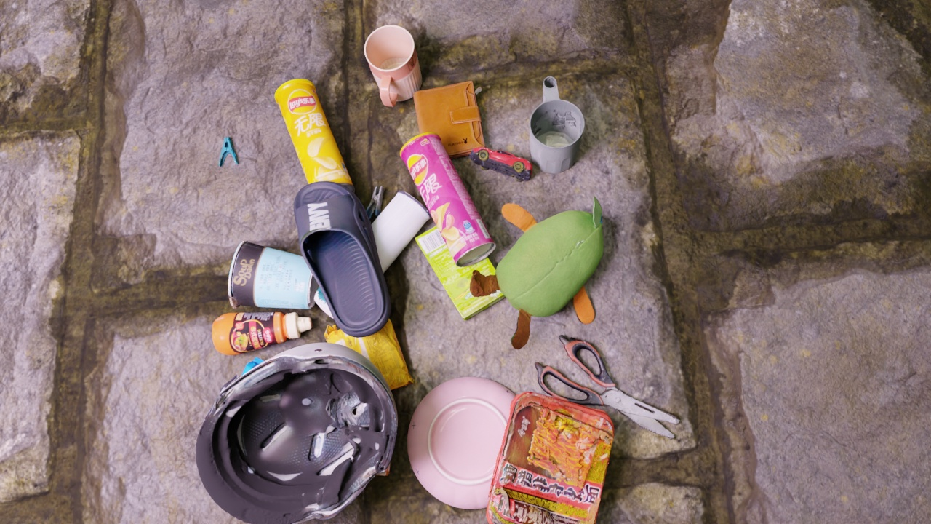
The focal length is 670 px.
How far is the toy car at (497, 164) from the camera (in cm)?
109.3
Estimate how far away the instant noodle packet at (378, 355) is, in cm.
103.0
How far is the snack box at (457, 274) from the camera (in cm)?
106.3
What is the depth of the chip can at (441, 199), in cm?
104.4
